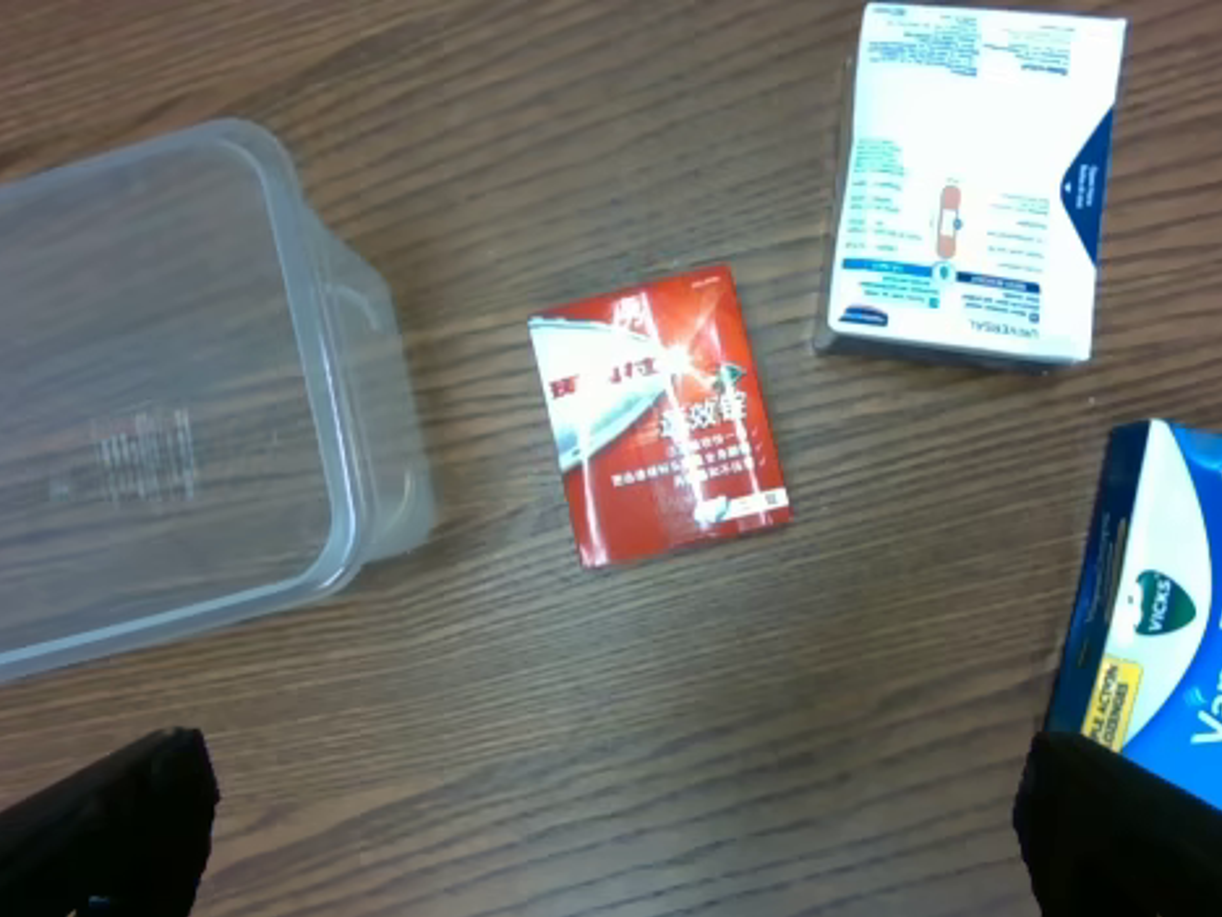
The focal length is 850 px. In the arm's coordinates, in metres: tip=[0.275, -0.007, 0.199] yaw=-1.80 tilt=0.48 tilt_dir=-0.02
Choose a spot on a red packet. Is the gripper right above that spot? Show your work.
Red packet: at (643, 351)
Spot straight below the gripper: (667, 590)
Gap right in the image ≈ -0.007 m
Gap up in the image ≈ 0.080 m
Image right, in the arm's axes = (cos(yaw), sin(yaw)) = (cos(-1.80), sin(-1.80)) = (-0.227, -0.974)
Image up, in the arm's axes = (-sin(yaw), cos(yaw)) = (0.974, -0.227)
Move = gap right × image right + gap up × image up = -0.007 × (-0.227, -0.974) + 0.080 × (0.974, -0.227) = (0.080, -0.011) m
New position = tip + move = (0.275, -0.007) + (0.080, -0.011) = (0.355, -0.018) m
Distance to move = √(0.080² + (-0.011)²) = 0.081 m
Lined up (within 0.02 m)? 0.081 ≥ 0.02, so no
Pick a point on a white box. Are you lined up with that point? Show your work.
White box: at (985, 82)
Spot straight below the gripper: (667, 590)
Gap right in the image ≈ 0.100 m
Gap up in the image ≈ 0.163 m
Image right, in the arm's axes = (cos(yaw), sin(yaw)) = (cos(-1.80), sin(-1.80)) = (-0.227, -0.974)
Image up, in the arm's axes = (-sin(yaw), cos(yaw)) = (0.974, -0.227)
Move = gap right × image right + gap up × image up = 0.100 × (-0.227, -0.974) + 0.163 × (0.974, -0.227) = (0.136, -0.134) m
New position = tip + move = (0.275, -0.007) + (0.136, -0.134) = (0.411, -0.141) m
Distance to move = √(0.136² + (-0.134)²) = 0.191 m
Lined up (within 0.02 m)? 0.191 ≥ 0.02, so no
